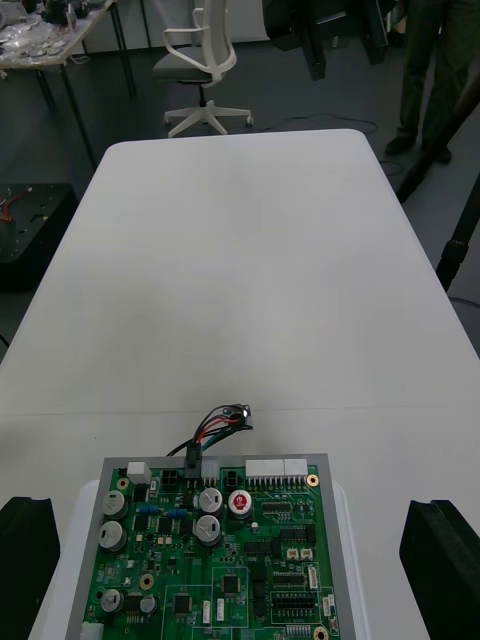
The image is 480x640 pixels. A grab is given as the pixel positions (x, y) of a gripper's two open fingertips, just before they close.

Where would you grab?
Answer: [[134, 502], [146, 450]]

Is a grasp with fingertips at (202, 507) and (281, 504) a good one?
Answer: No

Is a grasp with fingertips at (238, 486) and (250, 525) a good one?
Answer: Yes

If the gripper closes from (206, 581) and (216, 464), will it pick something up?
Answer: Yes

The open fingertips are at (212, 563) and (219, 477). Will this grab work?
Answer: Yes

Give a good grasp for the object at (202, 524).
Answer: [[194, 565], [224, 475]]

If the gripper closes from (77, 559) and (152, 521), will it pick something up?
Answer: Yes

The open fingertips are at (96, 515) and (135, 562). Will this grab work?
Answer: No

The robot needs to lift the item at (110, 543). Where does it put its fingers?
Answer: [[73, 537], [156, 540]]

